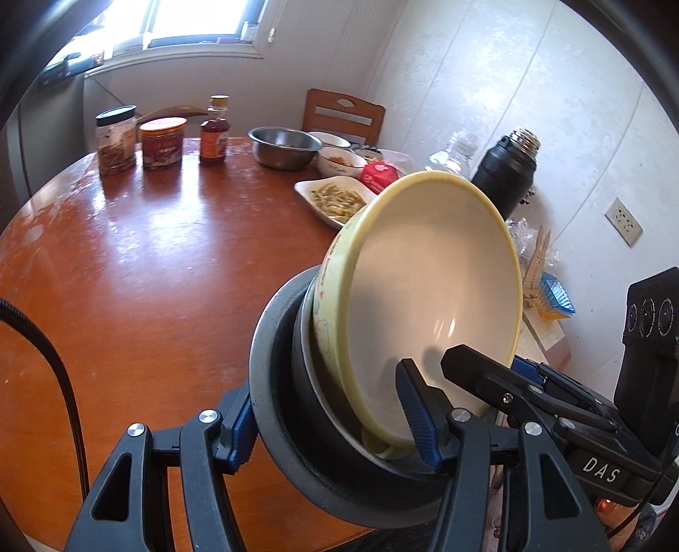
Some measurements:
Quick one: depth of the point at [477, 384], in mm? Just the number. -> 101
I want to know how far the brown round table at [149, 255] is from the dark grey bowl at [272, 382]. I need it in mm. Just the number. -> 300
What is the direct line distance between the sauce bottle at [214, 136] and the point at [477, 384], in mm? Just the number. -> 554
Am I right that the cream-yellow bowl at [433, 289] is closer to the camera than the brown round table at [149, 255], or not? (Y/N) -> Y.
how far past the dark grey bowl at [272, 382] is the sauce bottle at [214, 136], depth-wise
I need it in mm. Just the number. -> 312
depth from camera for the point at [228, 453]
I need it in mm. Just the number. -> 63
